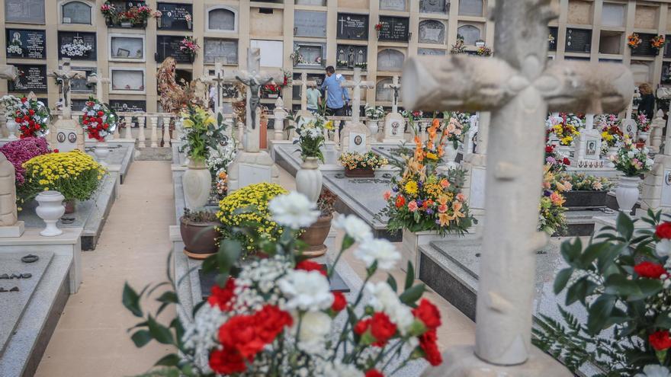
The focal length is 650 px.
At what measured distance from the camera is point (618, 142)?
10586 mm

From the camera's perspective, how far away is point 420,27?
47.7 feet

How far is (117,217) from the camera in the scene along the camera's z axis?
700cm

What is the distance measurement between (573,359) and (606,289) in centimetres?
43

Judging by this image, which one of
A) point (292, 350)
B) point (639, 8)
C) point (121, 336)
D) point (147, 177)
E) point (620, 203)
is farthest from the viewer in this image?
point (639, 8)

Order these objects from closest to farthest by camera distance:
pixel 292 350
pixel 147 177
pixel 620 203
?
1. pixel 292 350
2. pixel 620 203
3. pixel 147 177

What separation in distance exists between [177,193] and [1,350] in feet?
14.5

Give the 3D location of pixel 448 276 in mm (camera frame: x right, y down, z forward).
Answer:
(801, 625, 4609)

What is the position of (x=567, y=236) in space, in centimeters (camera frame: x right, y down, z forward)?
(221, 46, 620)

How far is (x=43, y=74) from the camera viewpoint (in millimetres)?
12766

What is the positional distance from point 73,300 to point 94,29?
9643 mm

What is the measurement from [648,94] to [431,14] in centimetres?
507

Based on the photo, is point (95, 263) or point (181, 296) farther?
point (95, 263)

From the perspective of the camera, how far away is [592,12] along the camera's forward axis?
15.1m

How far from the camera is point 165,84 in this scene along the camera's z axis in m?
12.3

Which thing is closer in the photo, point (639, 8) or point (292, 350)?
point (292, 350)

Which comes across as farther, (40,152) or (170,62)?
(170,62)

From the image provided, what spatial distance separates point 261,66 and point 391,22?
10.7 feet

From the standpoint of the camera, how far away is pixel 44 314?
3529 mm

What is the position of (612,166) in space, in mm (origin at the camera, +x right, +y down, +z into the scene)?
(3997, -319, 9398)

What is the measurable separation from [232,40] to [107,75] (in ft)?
8.55

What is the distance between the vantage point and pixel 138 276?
5047 millimetres

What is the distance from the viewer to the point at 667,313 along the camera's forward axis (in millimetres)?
1818
